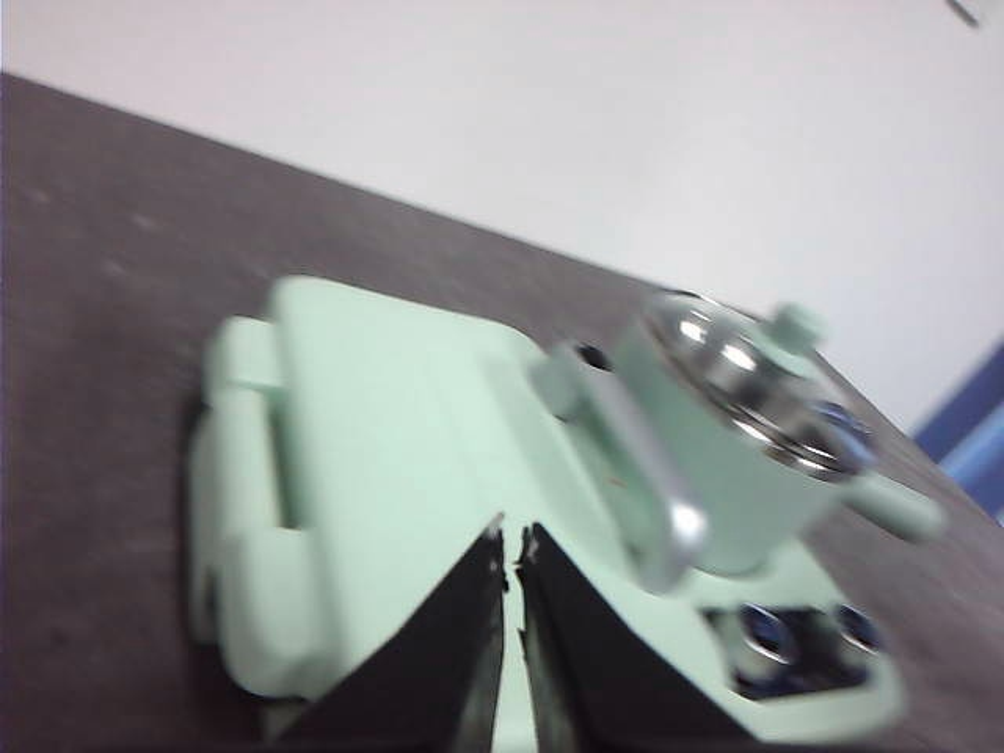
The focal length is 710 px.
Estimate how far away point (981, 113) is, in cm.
99.0
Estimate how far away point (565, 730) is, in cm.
8.1
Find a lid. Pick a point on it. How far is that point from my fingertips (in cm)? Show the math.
Where the fingertips would meet: pixel (519, 548), depth: about 12.3 cm
Lid: pixel (750, 367), depth: about 39.0 cm
Forward = object depth - fingertip depth = 39.0 - 12.3 = 26.7 cm
Right of the fingertips: about 12.8 cm
Down from the fingertips: about -3.5 cm
Straight-line distance = sqrt(forward^2 + right^2 + down^2) = sqrt(26.7^2 + 12.8^2 + (-3.5)^2) = 29.8 cm
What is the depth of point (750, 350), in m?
0.394
